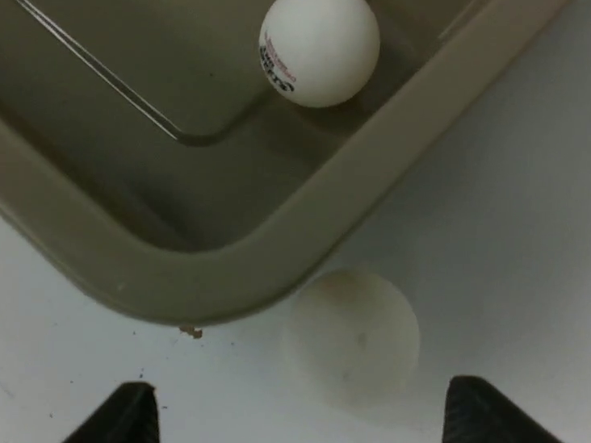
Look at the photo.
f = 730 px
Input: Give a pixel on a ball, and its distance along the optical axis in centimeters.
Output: column 352, row 336, 20.0cm
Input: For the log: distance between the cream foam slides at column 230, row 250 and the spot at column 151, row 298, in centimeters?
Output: not in frame
